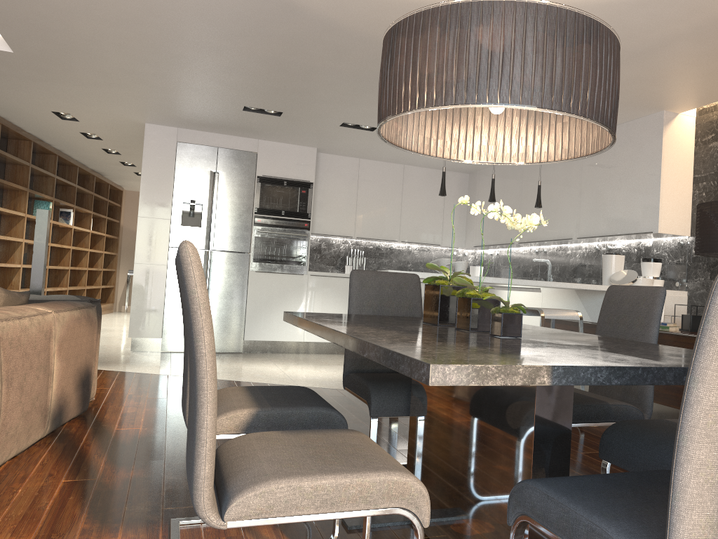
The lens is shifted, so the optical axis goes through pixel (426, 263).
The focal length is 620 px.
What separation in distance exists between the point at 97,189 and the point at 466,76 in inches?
450

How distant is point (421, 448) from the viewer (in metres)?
2.30

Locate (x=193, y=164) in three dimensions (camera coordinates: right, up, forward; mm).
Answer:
(-2627, 1113, 6958)

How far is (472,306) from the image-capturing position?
205cm

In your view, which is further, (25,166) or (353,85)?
(25,166)

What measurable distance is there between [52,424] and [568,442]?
276 centimetres

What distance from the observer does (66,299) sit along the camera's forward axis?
3823 millimetres

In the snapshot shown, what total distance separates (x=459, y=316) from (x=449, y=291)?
6.6 inches

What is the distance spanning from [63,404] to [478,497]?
8.18 ft

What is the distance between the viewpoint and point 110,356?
624 centimetres

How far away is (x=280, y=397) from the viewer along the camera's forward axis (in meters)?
2.12

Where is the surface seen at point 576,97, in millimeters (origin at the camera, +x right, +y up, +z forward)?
(426, 473, 1757)

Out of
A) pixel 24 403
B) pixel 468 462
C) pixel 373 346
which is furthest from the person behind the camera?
pixel 24 403

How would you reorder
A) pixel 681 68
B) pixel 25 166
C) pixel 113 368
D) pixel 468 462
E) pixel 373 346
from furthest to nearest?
1. pixel 25 166
2. pixel 113 368
3. pixel 681 68
4. pixel 468 462
5. pixel 373 346

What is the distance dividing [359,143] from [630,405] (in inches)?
208

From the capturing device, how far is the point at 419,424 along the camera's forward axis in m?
2.34

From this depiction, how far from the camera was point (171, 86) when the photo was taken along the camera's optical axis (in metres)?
5.37

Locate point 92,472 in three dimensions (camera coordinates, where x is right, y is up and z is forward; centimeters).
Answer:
(-146, -91, 270)

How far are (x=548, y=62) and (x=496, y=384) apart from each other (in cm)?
98

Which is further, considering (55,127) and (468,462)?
(55,127)

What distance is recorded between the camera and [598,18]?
71.3 inches

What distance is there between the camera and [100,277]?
11310 mm

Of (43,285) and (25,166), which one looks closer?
(43,285)
